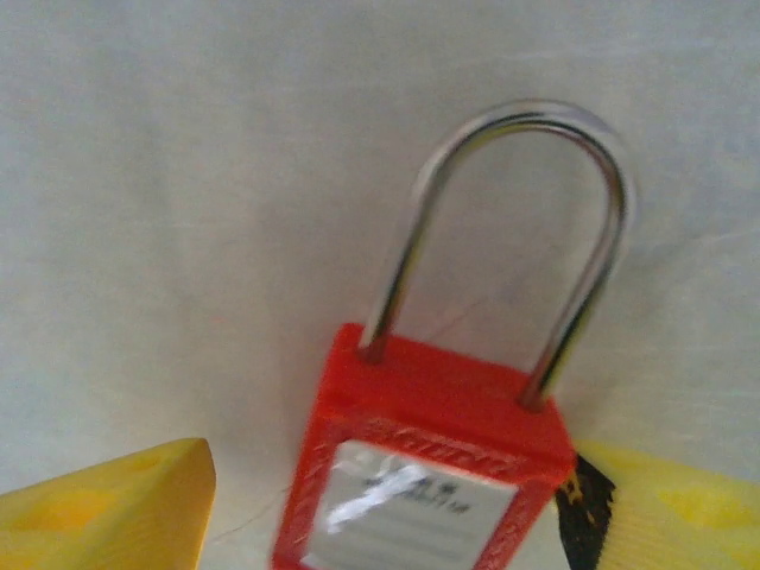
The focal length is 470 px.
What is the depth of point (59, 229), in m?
0.080
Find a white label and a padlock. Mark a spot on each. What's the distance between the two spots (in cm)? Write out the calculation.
White label: pixel (394, 511), depth ≈ 7.3 cm
Padlock: pixel (436, 451), depth ≈ 6.8 cm
Gap across the image ≈ 1.3 cm
Depth gap = 7.3 − 6.8 = 0.5 cm
Total distance = √(gap across the image² + depth gap²) = √(1.3² + 0.5²) = 1.4 cm
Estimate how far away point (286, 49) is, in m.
0.065
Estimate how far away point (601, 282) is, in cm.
7.4
